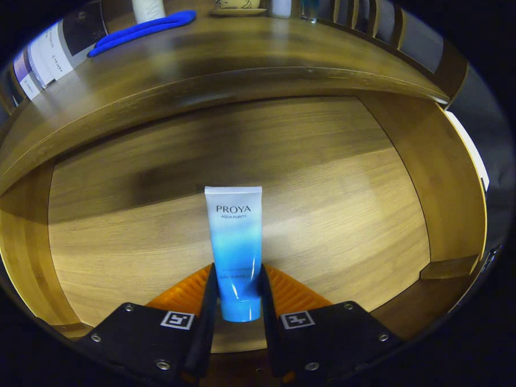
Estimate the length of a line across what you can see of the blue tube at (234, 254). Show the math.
Physical size ≈ 3.3 cm
Endpoints: (213, 254), (261, 254)
Size in pixels = 261 − 213 = 48 px
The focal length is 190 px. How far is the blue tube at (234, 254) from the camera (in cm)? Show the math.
Depth = focal length × physical size ÷ size in pixels = 190 × 3.3 ÷ 48 = 13.1 cm
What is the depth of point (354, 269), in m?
0.142
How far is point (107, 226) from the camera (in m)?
0.160
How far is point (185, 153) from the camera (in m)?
0.194
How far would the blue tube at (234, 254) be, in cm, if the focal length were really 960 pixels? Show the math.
Depth = focal length × physical size ÷ size in pixels = 960 × 3.3 ÷ 48 = 66.0 cm
